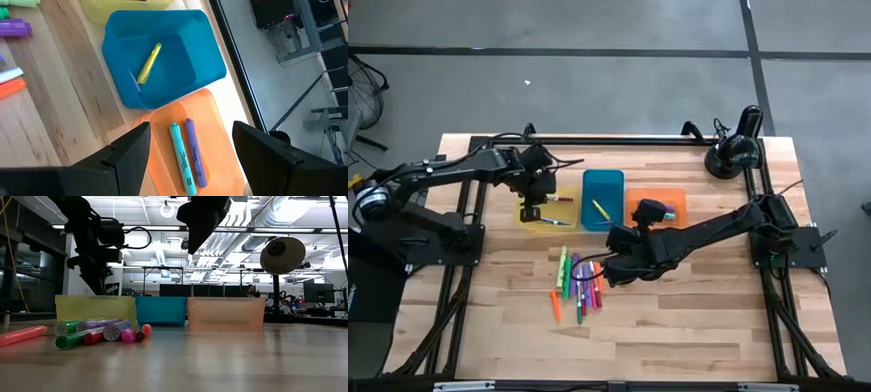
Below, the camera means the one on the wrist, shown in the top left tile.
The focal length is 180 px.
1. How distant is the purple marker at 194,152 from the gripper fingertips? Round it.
roughly 0.21m
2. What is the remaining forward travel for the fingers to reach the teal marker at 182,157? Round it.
roughly 0.14m
